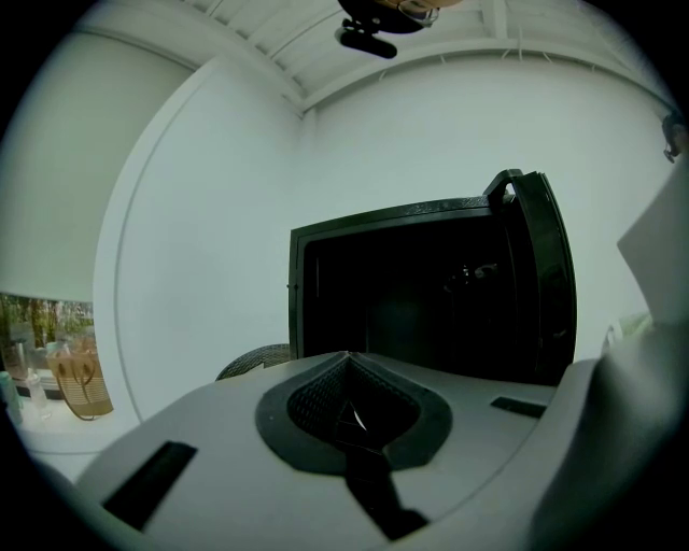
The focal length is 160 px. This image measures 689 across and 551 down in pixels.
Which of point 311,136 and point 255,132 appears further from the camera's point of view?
point 311,136

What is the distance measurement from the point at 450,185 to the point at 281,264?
102.3 cm

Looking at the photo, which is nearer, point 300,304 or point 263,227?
point 300,304

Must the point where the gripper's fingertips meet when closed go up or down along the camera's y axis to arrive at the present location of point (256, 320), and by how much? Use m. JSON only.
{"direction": "down", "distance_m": 0.195}

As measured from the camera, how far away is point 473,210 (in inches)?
7.14

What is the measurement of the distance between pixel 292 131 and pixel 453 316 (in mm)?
1691

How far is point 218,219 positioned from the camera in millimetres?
653

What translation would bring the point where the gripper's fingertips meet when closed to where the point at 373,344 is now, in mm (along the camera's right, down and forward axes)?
(78, 179, 389)

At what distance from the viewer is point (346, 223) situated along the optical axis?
256 millimetres

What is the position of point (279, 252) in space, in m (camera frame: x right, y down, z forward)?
(-0.411, -0.130, 0.947)

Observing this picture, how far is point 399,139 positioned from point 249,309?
1294mm

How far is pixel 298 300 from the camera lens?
0.27 meters

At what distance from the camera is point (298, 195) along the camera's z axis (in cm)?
107.3

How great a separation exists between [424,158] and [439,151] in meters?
0.10

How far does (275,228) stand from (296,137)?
925mm

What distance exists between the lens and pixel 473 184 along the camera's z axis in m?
0.61

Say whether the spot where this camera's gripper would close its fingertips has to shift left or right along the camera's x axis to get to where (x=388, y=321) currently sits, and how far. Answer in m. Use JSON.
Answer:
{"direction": "right", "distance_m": 0.124}

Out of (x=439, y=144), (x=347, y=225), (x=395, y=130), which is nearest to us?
(x=347, y=225)

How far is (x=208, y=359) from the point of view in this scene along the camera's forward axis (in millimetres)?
547

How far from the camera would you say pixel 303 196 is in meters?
1.05

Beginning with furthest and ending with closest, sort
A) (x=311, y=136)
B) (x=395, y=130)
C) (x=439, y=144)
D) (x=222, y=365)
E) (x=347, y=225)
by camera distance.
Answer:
(x=311, y=136)
(x=395, y=130)
(x=439, y=144)
(x=222, y=365)
(x=347, y=225)

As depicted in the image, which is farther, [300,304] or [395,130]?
[395,130]

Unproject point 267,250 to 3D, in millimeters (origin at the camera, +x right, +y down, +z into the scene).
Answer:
(-457, -136, 880)

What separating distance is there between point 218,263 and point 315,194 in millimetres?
721

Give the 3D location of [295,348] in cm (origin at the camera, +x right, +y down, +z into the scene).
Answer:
(-9.0, 13.1, 26.4)

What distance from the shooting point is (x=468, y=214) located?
184 millimetres

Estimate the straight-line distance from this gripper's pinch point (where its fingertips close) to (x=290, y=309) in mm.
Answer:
201
